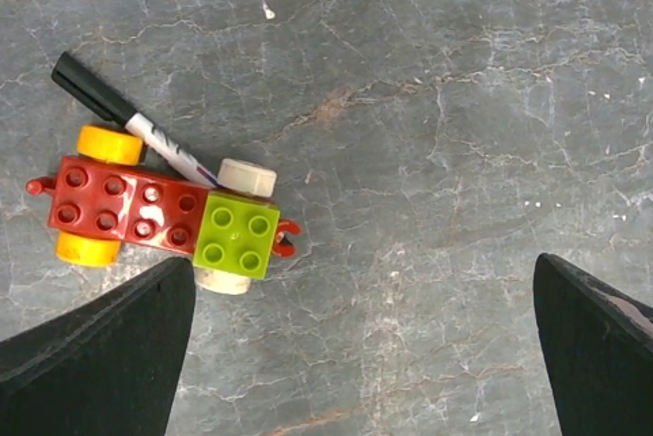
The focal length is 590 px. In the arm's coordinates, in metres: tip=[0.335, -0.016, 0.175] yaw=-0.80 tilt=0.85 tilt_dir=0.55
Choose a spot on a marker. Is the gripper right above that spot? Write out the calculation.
Marker: pixel (78, 80)
Spot straight below the gripper: (292, 220)
Offset right in the picture ≈ -0.096 m
Offset up in the picture ≈ 0.066 m
Picture right, in the arm's axes = (cos(yaw), sin(yaw)) = (cos(-0.80), sin(-0.80)) = (0.697, -0.717)
Picture up, in the arm's axes = (-sin(yaw), cos(yaw)) = (0.717, 0.697)
Move = offset right · picture right + offset up · picture up = -0.096 · (0.697, -0.717) + 0.066 · (0.717, 0.697) = (-0.020, 0.115) m
Goal = tip + move = (0.335, -0.016) + (-0.020, 0.115) = (0.315, 0.099) m
Length of the move = √((-0.020)² + 0.115²) = 0.117 m
Lined up (within 0.02 m)? 0.117 ≥ 0.02, so no
